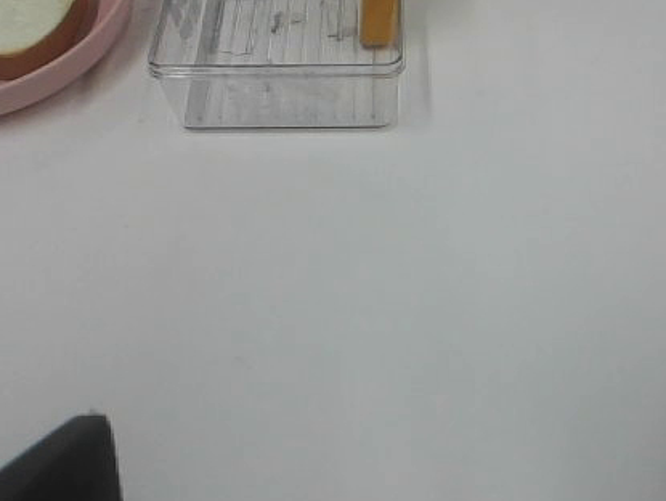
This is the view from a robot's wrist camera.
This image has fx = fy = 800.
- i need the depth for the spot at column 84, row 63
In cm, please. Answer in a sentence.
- Seen from the camera, the spot at column 84, row 63 lies at a depth of 47.4 cm.
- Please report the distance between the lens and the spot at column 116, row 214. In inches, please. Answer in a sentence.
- The depth of the spot at column 116, row 214 is 16.8 in.
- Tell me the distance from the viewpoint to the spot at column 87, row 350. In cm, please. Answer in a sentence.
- The z-distance from the camera to the spot at column 87, row 350 is 38.0 cm.
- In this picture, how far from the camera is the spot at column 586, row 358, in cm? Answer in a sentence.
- From where the picture was taken, the spot at column 586, row 358 is about 36.0 cm away.
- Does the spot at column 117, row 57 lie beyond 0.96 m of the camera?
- No
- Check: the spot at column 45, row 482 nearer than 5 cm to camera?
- No
